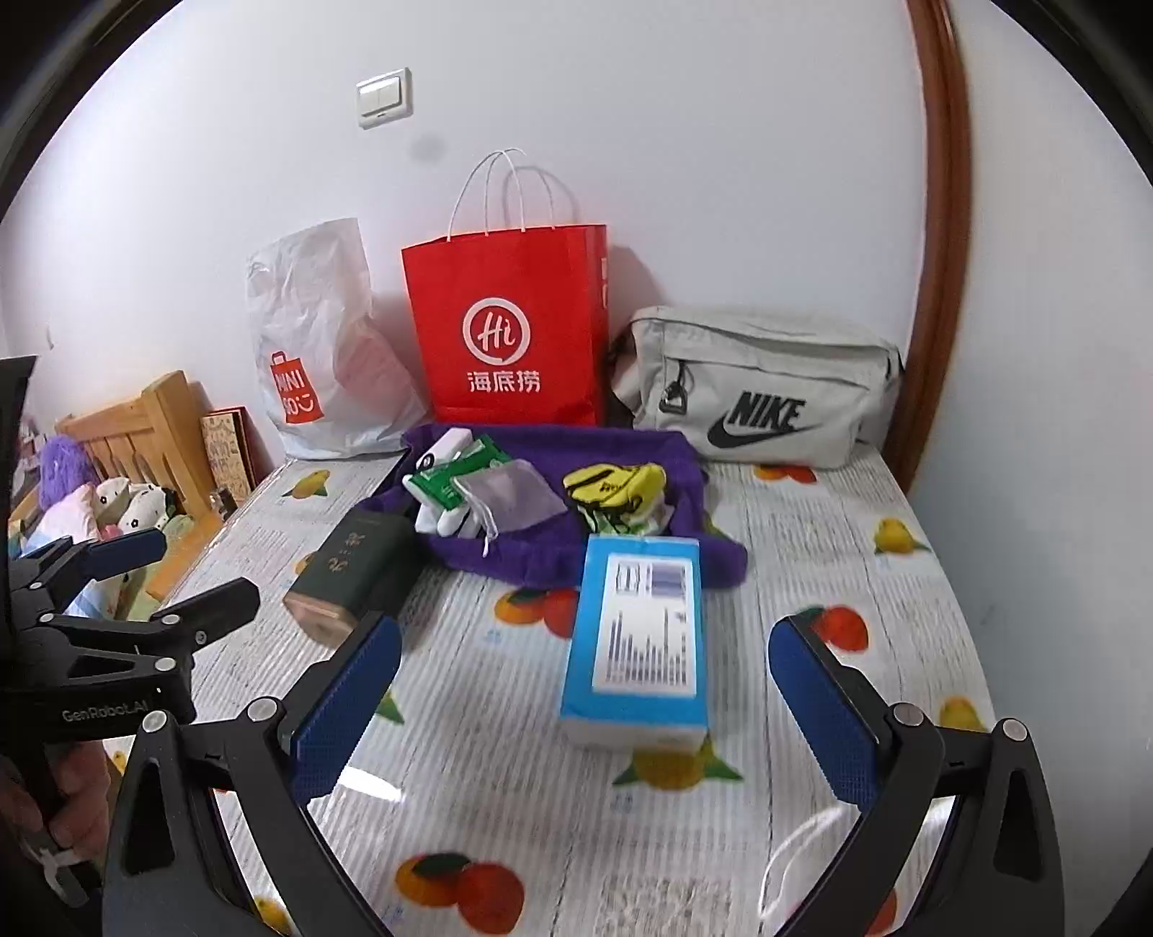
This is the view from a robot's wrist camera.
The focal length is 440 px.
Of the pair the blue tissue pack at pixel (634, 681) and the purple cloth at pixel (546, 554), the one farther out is the purple cloth.
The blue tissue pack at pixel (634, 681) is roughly 86 millimeters across.
